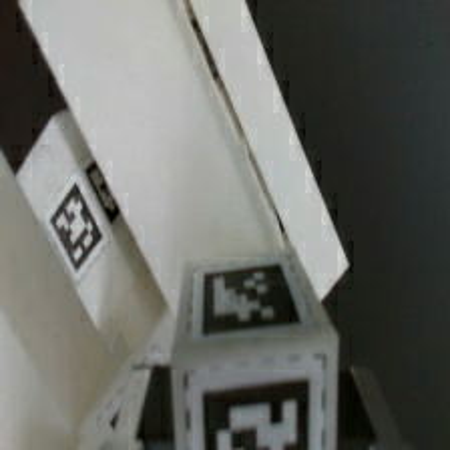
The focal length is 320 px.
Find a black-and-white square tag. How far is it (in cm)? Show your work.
Location: (270, 416)
Opposite edges: (205, 415), (306, 415)
Size in the image = 306 - 205 = 101 px
Physical size ≈ 1.9 cm
Distance from the camera = focal length × physical size / size in the image = 320 × 1.9 / 101 = 6.0 cm
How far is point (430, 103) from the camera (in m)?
0.18
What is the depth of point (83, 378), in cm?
11.4
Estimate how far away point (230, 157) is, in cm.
8.9
